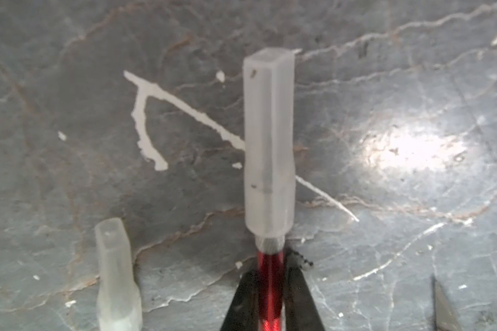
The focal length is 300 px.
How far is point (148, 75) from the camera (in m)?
0.067
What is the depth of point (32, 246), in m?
0.091
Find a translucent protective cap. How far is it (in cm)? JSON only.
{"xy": [118, 298], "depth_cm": 8.7}
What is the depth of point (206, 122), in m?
0.071
